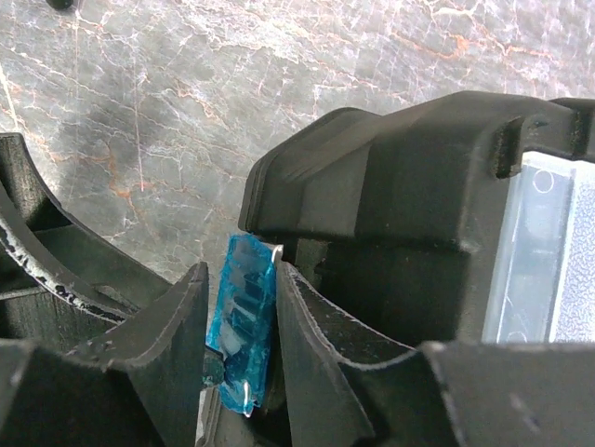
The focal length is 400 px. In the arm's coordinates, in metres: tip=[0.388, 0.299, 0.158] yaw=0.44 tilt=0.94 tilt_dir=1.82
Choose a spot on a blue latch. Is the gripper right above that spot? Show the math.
Blue latch: at (244, 318)
Where the gripper would land: (229, 266)
Error right in the picture ~ 0.004 m
Error up in the picture ~ -0.020 m
Picture right, in the arm's axes = (cos(yaw), sin(yaw)) = (cos(0.44), sin(0.44)) = (0.905, 0.426)
Picture up, in the arm's axes = (-sin(yaw), cos(yaw)) = (-0.426, 0.905)
Move = error right * picture right + error up * picture up = 0.004 * (0.905, 0.426) + (-0.020) * (-0.426, 0.905) = (0.012, -0.016) m
New position = tip + move = (0.388, 0.299) + (0.012, -0.016) = (0.400, 0.283) m
Length of the move = sqrt(0.012**2 + (-0.016)**2) = 0.02000 m
Lined up (within 0.02 m)? 0.02000 >= 0.02, so no
